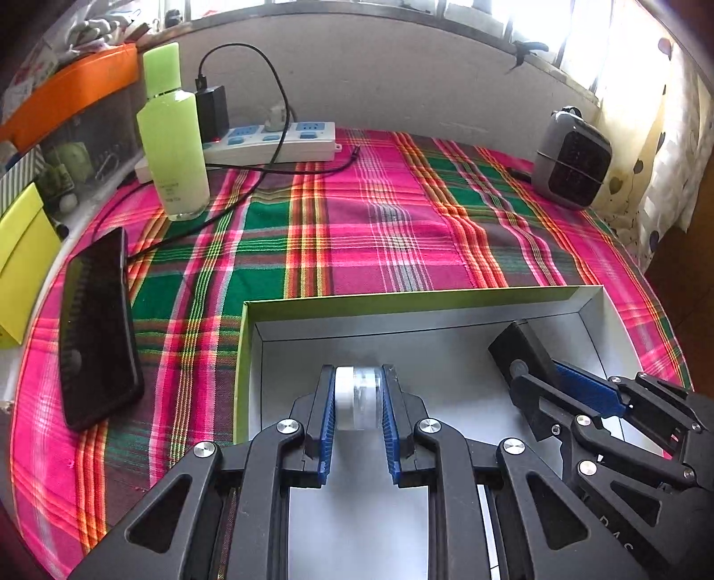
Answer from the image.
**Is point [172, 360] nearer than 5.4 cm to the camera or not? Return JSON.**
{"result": false}

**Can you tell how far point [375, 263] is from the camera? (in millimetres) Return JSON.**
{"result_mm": 182}

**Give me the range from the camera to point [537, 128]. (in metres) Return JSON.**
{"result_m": 0.399}

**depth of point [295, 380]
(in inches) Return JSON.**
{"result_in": 5.1}

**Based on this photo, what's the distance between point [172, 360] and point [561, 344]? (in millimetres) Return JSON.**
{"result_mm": 252}

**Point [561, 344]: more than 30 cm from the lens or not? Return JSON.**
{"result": false}

